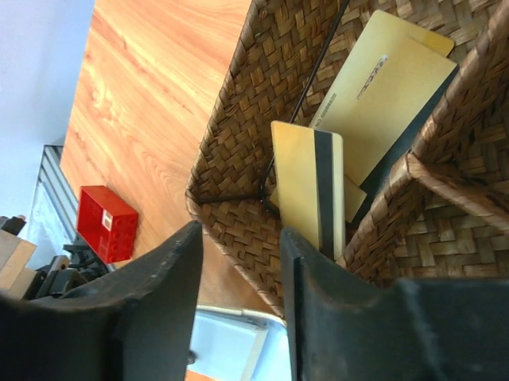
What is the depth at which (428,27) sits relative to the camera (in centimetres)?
18.8

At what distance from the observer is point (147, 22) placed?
0.382m

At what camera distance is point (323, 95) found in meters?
0.235

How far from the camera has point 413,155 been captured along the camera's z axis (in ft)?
0.414

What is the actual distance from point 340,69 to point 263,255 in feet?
0.424

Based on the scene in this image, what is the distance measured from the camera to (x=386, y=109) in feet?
0.668

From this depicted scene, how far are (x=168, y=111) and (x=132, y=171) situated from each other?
10.1cm

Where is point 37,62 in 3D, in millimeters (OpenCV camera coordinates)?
(-333, -198, 519)

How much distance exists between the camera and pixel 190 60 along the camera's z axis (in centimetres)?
33.4

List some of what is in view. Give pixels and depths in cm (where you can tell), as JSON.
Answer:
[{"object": "woven basket", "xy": [239, 119], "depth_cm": 21.4}, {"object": "credit cards", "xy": [386, 98], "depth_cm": 20.3}, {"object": "striped card", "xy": [310, 187]}]

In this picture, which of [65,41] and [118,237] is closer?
[118,237]

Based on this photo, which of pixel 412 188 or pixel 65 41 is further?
pixel 65 41

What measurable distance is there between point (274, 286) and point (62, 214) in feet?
1.702

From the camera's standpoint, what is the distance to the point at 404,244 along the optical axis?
204 millimetres

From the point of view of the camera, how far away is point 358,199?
0.218 m

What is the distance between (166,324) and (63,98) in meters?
0.597

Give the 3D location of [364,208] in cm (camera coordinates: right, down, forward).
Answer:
(7.0, 1.1, 21.5)

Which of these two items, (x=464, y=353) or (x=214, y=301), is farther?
(x=214, y=301)
